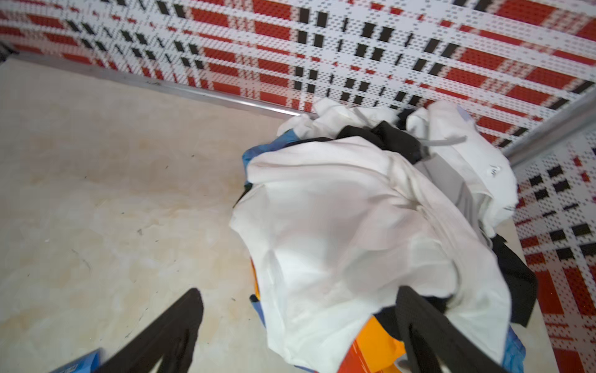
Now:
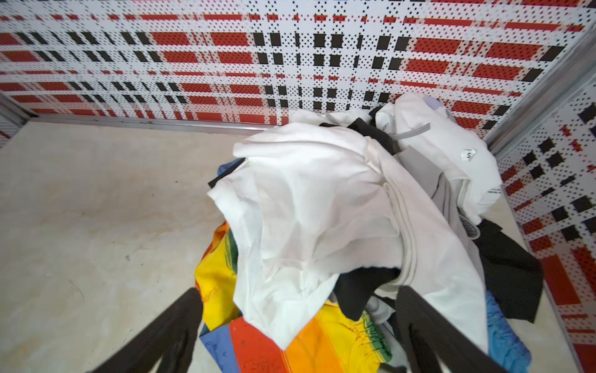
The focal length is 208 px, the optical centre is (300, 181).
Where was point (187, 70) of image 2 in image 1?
[214, 34]
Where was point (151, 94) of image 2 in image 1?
[164, 52]
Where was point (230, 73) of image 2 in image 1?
[262, 46]
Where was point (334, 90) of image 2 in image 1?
[367, 85]
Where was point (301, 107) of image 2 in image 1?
[327, 96]
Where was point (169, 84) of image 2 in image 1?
[190, 45]
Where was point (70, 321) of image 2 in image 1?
[76, 294]
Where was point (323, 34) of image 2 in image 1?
[373, 25]
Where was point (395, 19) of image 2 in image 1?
[451, 24]
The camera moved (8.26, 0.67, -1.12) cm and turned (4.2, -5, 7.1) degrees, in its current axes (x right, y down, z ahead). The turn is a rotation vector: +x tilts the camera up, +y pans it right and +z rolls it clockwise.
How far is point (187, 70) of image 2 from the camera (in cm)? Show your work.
In image 1: (214, 34)
Lens distortion: small, but non-square pixels can throw off triangulation
Estimated depth: about 44.6 cm
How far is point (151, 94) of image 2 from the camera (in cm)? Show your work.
In image 1: (164, 52)
Lens distortion: small, but non-square pixels can throw off triangulation
Estimated depth: about 51.2 cm
